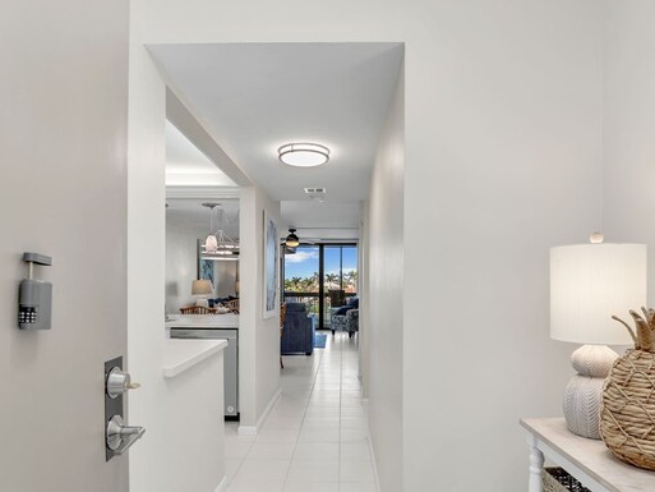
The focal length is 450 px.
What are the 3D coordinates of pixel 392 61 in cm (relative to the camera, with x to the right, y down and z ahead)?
(28, -78, 197)

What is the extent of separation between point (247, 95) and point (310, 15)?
2.05 feet

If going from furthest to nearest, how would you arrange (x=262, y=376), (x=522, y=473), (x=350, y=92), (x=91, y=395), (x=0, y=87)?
(x=262, y=376) > (x=350, y=92) > (x=522, y=473) > (x=91, y=395) > (x=0, y=87)

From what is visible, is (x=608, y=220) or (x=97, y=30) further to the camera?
(x=608, y=220)

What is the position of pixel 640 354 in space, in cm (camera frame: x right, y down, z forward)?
(76, 27, 107)

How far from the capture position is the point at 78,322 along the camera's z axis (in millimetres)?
915

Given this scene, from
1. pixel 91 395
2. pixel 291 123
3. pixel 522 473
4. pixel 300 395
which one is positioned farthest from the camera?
pixel 300 395

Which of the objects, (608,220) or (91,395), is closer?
(91,395)

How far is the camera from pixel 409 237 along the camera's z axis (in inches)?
69.4

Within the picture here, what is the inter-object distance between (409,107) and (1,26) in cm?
136

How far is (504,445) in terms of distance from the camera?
171cm

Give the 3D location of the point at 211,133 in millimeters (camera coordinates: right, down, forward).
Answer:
(-699, -674, 2798)

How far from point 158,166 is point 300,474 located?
2288 millimetres

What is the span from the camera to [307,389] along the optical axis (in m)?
5.77

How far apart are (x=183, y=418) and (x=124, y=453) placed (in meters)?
1.16

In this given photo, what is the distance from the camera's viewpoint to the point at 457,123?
179 centimetres

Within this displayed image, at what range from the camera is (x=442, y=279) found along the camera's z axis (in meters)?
1.75

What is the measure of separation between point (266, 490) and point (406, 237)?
208 centimetres

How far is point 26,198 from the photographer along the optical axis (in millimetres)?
773

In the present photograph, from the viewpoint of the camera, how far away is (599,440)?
1244 mm

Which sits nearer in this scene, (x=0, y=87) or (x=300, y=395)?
(x=0, y=87)

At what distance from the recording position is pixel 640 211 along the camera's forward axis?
5.00 feet

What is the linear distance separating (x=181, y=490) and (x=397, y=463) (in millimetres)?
1072
